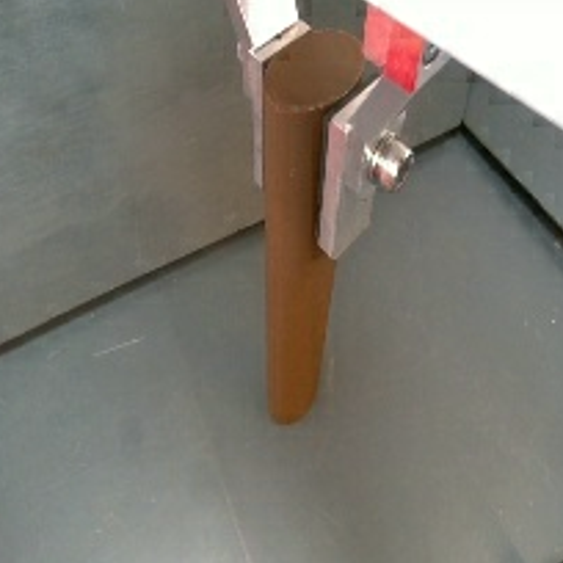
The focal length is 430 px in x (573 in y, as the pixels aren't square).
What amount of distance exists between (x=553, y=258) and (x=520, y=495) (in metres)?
0.132

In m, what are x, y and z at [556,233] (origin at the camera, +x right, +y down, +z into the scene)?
(0.189, -0.025, 0.294)

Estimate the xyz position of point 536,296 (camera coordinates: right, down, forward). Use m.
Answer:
(0.160, 0.007, 0.269)

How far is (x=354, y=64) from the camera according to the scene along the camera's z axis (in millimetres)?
127

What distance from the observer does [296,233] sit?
0.145 meters

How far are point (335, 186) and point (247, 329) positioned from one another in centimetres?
14.9

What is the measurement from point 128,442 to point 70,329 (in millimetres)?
71

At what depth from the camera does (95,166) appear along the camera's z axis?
253 mm

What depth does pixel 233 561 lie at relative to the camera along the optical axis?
0.653ft

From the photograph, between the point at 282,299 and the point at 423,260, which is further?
the point at 423,260

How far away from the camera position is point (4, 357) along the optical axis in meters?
0.250

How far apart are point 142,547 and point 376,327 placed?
154 mm

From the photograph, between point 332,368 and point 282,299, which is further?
point 332,368

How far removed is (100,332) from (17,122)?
9.9 centimetres

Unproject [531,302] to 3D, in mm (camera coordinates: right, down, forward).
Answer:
(156, 10, 267)

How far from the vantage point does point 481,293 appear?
0.270 metres

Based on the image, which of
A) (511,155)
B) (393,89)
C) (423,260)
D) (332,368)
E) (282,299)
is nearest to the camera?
(393,89)

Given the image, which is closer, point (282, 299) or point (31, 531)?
point (282, 299)

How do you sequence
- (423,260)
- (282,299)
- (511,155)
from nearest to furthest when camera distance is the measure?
(282,299) < (423,260) < (511,155)

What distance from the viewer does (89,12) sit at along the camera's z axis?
0.244 meters

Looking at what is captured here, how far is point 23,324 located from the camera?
9.81 inches

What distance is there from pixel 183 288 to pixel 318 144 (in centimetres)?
17.0

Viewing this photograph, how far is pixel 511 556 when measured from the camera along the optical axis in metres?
0.199
